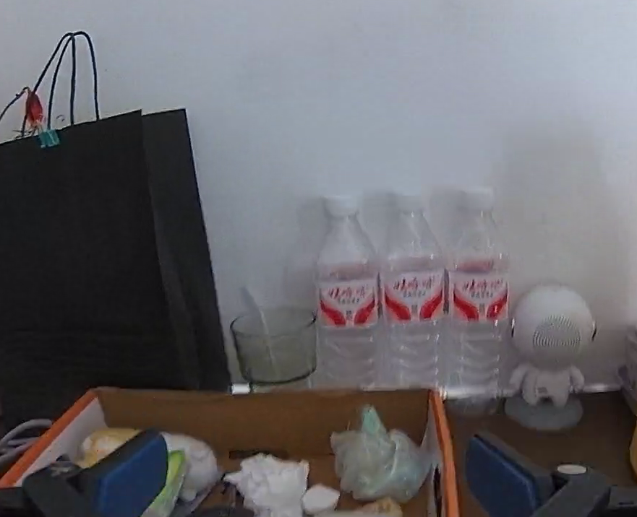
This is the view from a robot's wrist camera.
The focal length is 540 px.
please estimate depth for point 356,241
49.7 cm.
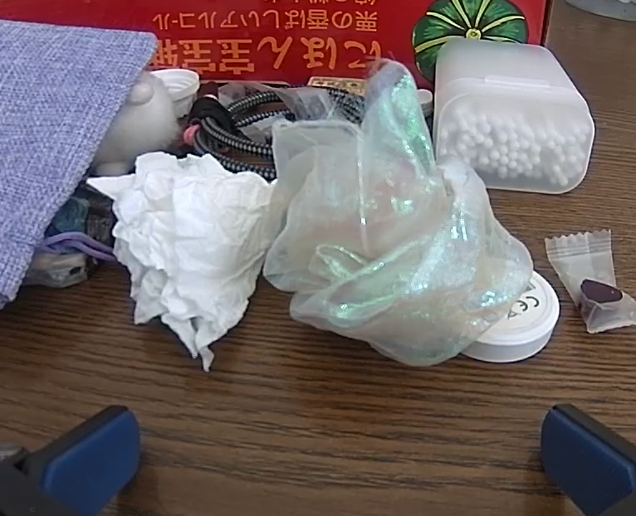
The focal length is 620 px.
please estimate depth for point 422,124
15.4 cm.
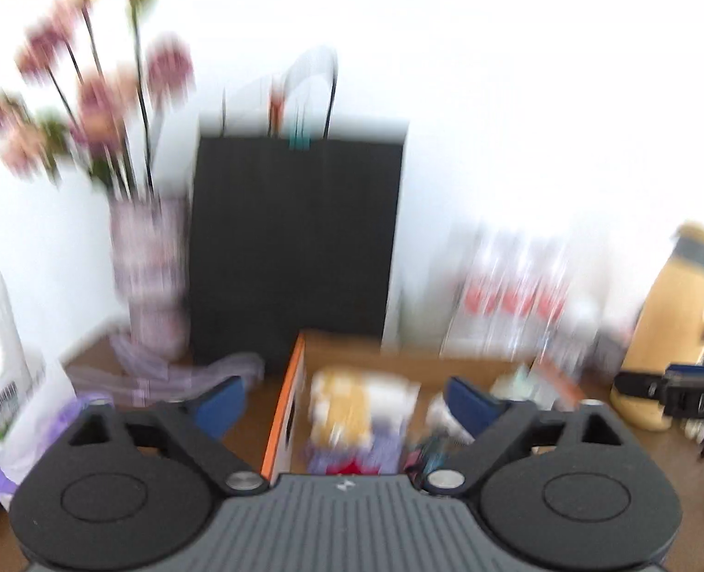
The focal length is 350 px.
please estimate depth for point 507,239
47.4 cm.
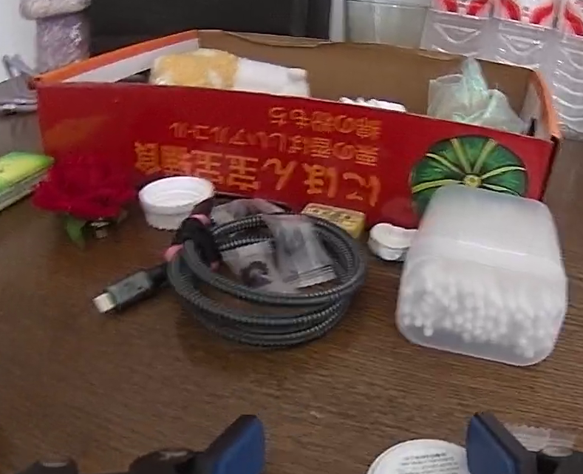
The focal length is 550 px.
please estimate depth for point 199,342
21.6 cm.
